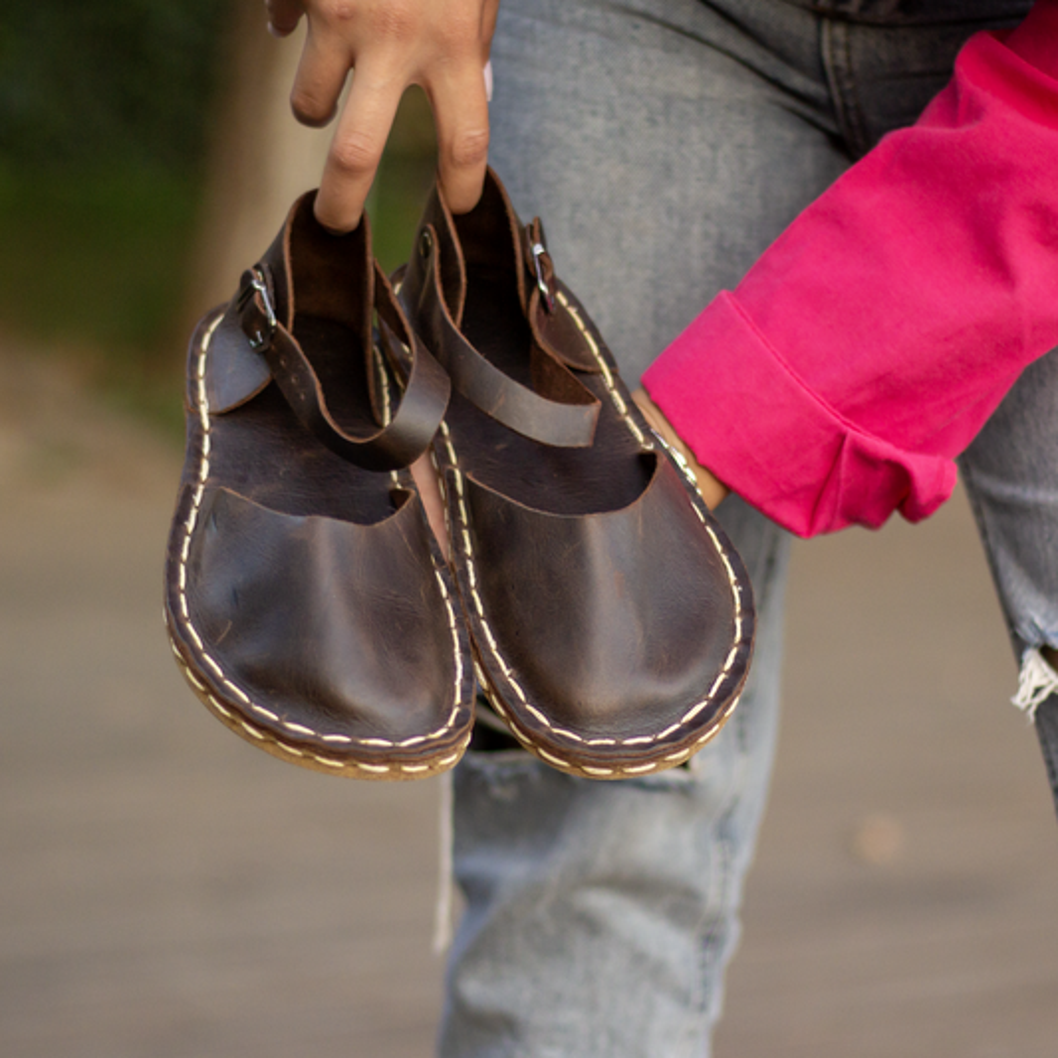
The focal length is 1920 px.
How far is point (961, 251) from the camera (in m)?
0.655
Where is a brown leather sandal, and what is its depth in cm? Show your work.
Position in the image: (572, 513)
Endpoints: (435, 191), (661, 769)
Size in pixels = sqrt((661 - 435)**2 + (769 - 191)**2) = 621 px
Actual size ~ 21.5 cm
Depth = focal length * actual size / size in pixels = 1920 * 21.5 / 621 = 66.5 cm
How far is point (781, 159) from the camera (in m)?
0.788
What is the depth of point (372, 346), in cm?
75.3
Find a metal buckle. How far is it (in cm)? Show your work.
Position in the image: (266, 304)
Endpoints: (253, 268), (263, 348)
Size in pixels = sqrt((263 - 253)**2 + (348 - 268)**2) = 81 px
Actual size ~ 3.0 cm
Depth = focal length * actual size / size in pixels = 1920 * 3.0 / 81 = 71.1 cm
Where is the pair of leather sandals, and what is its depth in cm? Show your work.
Position in the image: (517, 489)
Endpoints: (219, 310), (683, 757)
Size in pixels = sqrt((683 - 219)**2 + (757 - 310)**2) = 644 px
Actual size ~ 22.3 cm
Depth = focal length * actual size / size in pixels = 1920 * 22.3 / 644 = 66.5 cm
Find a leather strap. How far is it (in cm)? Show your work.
Position in the image: (495, 380)
Endpoints: (417, 284), (582, 447)
Size in pixels = sqrt((582 - 417)**2 + (447 - 284)**2) = 232 px
Actual size ~ 8.1 cm
Depth = focal length * actual size / size in pixels = 1920 * 8.1 / 232 = 67.0 cm
